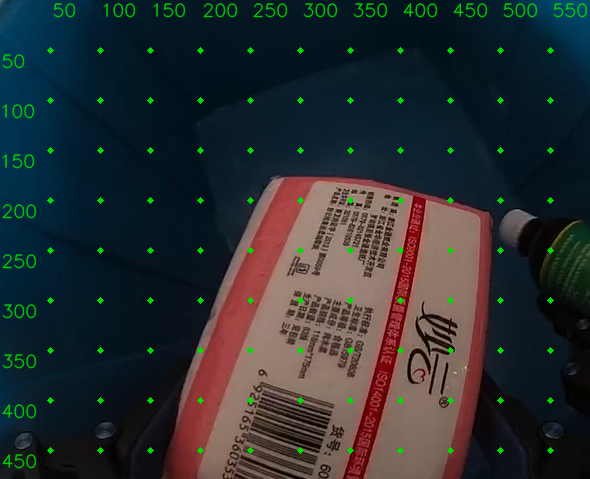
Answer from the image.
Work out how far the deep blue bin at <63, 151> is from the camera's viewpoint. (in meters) 0.15
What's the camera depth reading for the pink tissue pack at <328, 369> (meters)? 0.08
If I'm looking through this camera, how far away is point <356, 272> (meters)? 0.09
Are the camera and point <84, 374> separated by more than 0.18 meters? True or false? false
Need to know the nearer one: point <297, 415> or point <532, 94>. point <297, 415>
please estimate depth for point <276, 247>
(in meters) 0.10
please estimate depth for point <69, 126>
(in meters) 0.15
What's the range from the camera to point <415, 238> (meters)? 0.10
